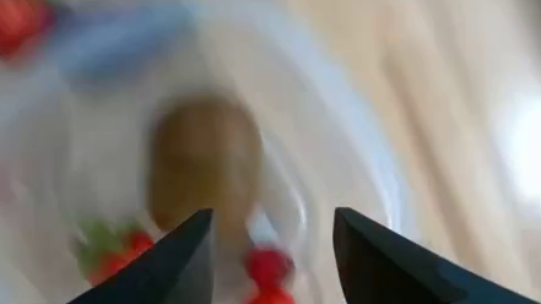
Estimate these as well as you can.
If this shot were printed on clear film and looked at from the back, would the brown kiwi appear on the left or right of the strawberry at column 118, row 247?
Left
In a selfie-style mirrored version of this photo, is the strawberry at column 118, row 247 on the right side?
Yes
